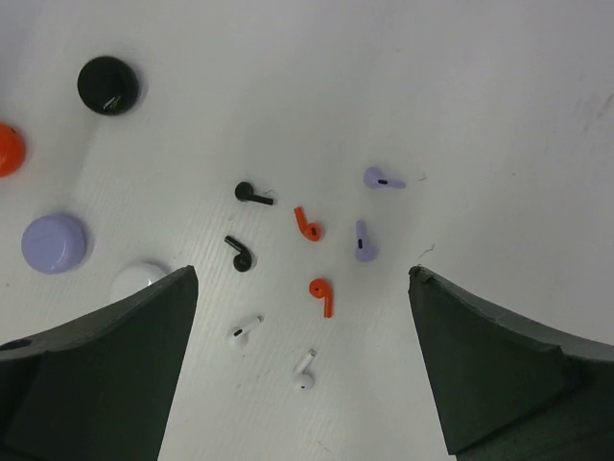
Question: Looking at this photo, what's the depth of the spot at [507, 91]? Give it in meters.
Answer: 0.298

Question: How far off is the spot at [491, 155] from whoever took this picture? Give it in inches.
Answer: 11.7

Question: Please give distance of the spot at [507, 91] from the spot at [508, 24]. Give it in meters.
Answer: 0.055

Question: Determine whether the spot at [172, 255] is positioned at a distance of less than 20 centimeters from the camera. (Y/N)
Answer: N

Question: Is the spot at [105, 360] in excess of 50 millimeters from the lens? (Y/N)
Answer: Y

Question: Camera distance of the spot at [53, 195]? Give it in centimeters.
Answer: 32.1

